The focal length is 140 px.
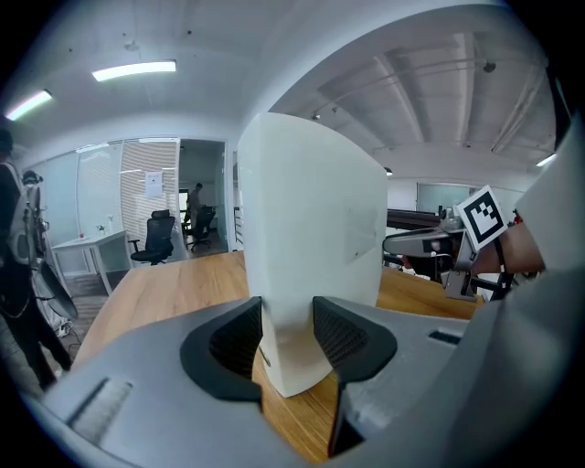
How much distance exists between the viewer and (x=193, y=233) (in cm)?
286.7

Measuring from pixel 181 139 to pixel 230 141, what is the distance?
37.00 inches

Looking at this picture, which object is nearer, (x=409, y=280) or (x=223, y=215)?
(x=409, y=280)

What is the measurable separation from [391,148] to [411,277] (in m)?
6.46

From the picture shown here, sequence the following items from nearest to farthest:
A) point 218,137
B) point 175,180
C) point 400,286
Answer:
point 400,286 → point 175,180 → point 218,137

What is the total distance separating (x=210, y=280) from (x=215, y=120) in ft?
10.08

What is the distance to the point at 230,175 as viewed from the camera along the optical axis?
2462mm

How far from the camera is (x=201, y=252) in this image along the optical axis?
2.81 meters

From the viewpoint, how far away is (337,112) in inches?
109.98

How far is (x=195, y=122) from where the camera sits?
185.0cm

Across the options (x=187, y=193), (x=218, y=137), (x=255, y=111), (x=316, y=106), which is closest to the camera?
(x=255, y=111)

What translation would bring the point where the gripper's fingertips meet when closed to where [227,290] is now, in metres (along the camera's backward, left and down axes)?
(-0.277, 0.205, 0.131)

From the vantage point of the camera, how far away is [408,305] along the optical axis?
10.89 inches

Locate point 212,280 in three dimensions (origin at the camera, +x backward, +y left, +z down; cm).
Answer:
(-43.5, 27.6, 17.4)

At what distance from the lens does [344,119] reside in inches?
119.23

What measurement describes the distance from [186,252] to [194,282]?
3151mm

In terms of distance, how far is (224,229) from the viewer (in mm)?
2867

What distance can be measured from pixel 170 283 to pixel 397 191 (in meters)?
6.77

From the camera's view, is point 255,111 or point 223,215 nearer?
point 255,111

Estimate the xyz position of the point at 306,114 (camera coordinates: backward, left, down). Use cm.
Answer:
(-291.5, -41.7, -301.0)

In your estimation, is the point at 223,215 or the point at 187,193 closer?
the point at 223,215

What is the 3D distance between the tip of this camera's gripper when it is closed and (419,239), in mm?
190

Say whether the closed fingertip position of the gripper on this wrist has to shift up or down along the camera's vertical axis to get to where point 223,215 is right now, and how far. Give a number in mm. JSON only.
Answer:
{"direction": "up", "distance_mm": 394}

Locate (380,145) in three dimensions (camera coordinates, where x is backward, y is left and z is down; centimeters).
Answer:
(-418.6, -342.6, -325.3)

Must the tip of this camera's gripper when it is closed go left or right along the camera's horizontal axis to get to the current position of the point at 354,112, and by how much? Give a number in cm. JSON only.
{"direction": "right", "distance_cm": 163.5}

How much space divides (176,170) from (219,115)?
137.1cm

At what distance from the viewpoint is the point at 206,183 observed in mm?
4262
